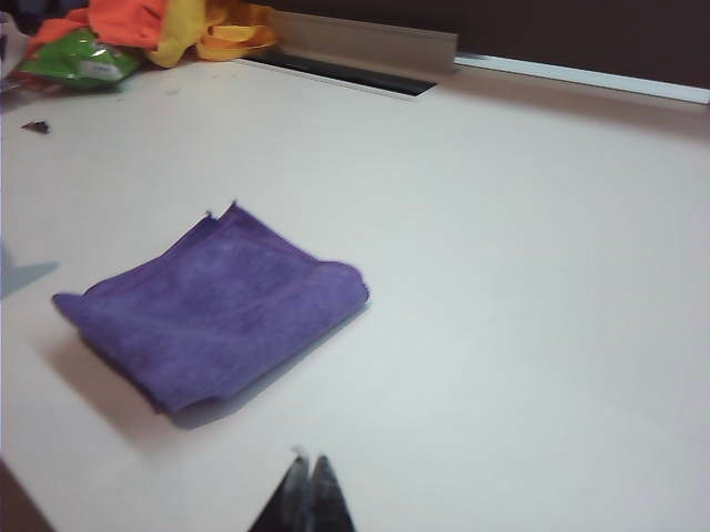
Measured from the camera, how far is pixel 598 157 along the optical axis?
1.630 ft

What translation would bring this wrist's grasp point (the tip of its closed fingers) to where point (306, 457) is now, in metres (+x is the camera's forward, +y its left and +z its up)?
(0.164, 0.019, -0.062)

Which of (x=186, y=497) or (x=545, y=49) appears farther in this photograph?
(x=545, y=49)

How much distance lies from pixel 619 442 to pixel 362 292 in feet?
0.556

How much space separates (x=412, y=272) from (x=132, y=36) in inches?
25.66

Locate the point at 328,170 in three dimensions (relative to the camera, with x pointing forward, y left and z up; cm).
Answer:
(51.0, 3.3, 9.6)

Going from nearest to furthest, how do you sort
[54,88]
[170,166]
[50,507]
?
[50,507] → [170,166] → [54,88]

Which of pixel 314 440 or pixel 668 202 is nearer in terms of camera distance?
pixel 314 440

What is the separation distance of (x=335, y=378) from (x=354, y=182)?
239 mm

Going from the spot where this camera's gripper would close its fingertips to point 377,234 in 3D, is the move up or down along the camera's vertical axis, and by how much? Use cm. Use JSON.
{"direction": "up", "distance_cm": 6.2}

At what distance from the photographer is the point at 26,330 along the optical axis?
34.7 cm

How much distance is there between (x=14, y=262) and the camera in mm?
412

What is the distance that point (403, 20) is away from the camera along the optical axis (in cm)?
73.6

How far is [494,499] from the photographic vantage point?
23.7 centimetres

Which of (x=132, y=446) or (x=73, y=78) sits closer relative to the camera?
(x=132, y=446)

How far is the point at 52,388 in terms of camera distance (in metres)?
0.305

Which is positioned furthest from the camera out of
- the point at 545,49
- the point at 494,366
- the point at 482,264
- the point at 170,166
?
the point at 545,49

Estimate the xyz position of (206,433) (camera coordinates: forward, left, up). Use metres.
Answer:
(0.275, 0.084, -0.092)

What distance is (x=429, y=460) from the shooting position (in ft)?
0.834

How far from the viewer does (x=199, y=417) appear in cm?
28.4

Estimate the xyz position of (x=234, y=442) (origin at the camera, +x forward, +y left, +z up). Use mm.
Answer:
(269, 67, -95)

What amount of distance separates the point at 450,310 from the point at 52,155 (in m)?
0.495

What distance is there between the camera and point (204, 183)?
0.501 meters

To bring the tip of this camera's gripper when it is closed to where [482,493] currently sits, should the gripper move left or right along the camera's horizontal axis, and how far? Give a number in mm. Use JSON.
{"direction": "right", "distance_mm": 66}

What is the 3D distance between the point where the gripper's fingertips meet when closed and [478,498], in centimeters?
17.2

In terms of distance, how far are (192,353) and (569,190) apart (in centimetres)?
34.9

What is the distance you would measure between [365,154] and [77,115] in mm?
410
